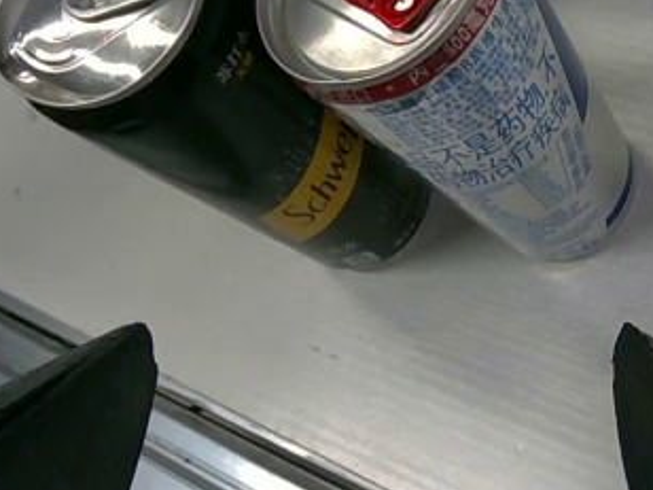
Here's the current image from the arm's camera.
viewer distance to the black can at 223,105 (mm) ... 198
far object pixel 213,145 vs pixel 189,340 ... pixel 189,340
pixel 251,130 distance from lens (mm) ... 210
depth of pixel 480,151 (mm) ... 191
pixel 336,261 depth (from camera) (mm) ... 298
